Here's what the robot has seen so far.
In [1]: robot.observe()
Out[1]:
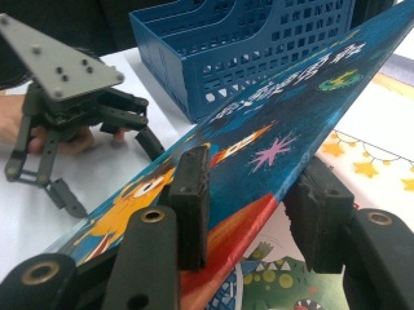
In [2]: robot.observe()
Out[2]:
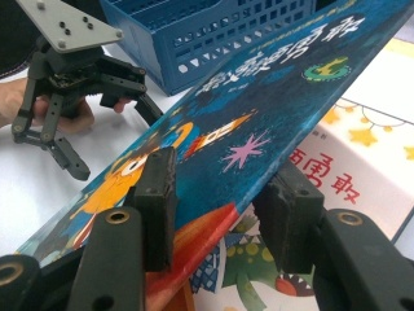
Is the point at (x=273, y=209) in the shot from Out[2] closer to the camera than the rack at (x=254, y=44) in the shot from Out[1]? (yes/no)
Yes
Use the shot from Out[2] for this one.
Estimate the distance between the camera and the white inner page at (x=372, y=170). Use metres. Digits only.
0.25
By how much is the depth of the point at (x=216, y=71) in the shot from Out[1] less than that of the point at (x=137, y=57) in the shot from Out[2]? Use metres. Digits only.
0.09
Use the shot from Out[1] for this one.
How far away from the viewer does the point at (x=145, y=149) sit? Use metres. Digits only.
0.31
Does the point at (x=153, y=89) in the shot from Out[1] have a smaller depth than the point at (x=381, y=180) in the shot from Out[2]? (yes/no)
No
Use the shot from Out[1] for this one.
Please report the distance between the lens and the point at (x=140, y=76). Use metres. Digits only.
0.50
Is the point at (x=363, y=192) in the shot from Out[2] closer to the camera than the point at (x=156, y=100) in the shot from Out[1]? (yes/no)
Yes
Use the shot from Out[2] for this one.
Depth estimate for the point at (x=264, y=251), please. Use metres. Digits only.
0.21
